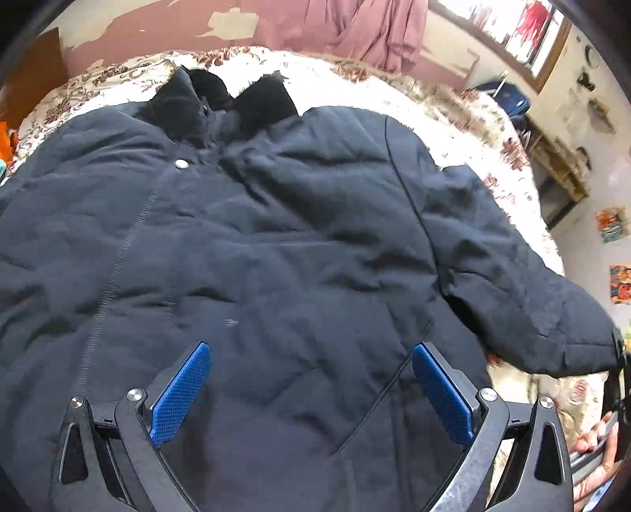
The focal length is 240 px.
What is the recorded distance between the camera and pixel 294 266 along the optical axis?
16.0 cm

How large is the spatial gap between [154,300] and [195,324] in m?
0.04

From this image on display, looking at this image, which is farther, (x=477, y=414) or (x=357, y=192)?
(x=357, y=192)

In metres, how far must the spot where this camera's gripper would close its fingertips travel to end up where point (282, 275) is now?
0.05

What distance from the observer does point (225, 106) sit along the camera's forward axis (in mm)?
258

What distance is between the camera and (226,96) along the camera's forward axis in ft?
0.87

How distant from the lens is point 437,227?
15.1 centimetres

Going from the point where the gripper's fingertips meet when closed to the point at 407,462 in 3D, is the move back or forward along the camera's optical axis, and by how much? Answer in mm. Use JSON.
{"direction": "back", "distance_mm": 30}

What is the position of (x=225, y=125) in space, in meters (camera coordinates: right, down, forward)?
(-0.109, -0.189, 0.252)

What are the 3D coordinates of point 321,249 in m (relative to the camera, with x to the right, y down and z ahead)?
(0.007, -0.017, 0.161)

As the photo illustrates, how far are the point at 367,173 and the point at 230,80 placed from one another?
1.667 feet

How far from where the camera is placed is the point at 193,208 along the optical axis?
19.9 centimetres

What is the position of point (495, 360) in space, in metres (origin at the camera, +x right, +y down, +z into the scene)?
(0.148, 0.069, 0.145)

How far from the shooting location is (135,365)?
11.3 cm

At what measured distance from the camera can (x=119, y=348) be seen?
11.4cm

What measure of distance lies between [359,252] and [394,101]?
53.3 cm

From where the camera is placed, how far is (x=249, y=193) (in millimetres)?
211

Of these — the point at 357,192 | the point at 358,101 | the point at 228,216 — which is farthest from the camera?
the point at 358,101

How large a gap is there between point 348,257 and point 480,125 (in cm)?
100.3

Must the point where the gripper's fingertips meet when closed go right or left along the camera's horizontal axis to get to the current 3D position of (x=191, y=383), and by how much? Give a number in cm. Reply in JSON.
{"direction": "left", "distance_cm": 5.1}

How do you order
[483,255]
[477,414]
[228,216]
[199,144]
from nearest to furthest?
[477,414] < [483,255] < [228,216] < [199,144]

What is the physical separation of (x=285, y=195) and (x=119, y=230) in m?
0.15

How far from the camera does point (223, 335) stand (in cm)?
13.8

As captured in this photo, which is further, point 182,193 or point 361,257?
point 182,193

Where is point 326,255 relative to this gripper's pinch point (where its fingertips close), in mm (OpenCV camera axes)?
(10, -48, 29)

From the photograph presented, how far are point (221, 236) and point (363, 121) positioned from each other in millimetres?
185

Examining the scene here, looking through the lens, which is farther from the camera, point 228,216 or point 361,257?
point 228,216
